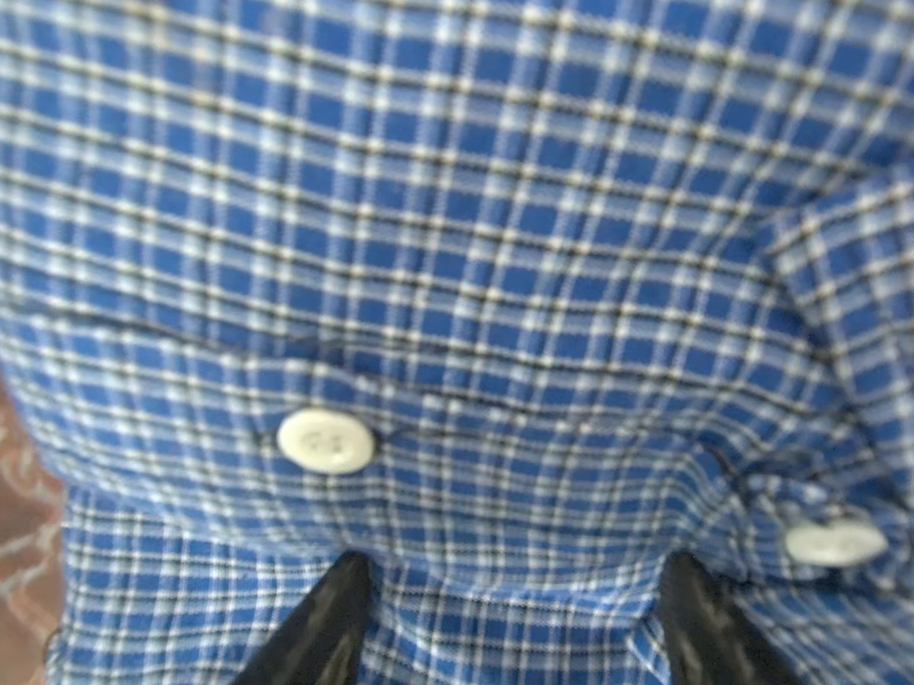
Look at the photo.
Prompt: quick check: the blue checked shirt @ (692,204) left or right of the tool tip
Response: right

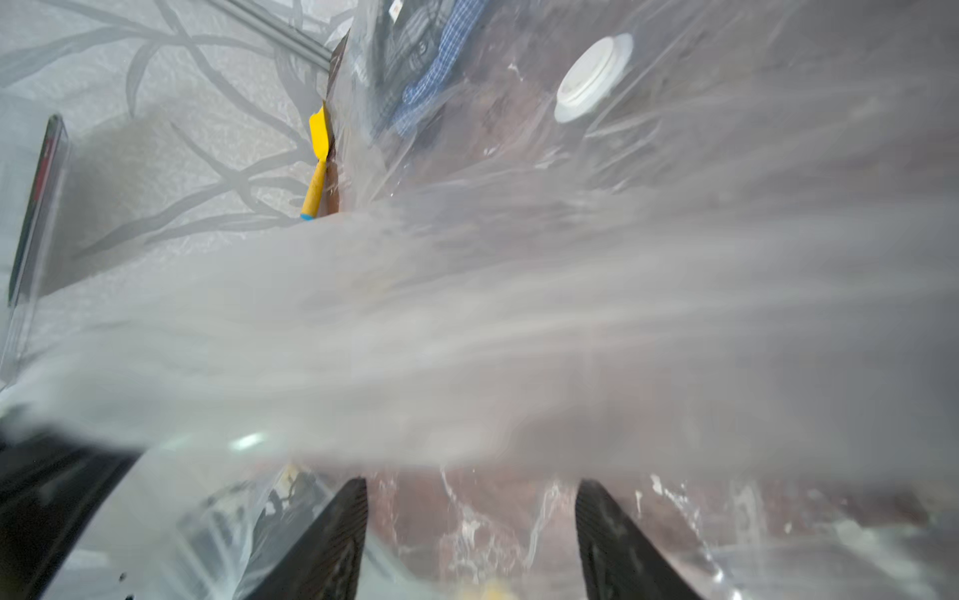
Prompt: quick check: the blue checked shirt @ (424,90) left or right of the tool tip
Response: left

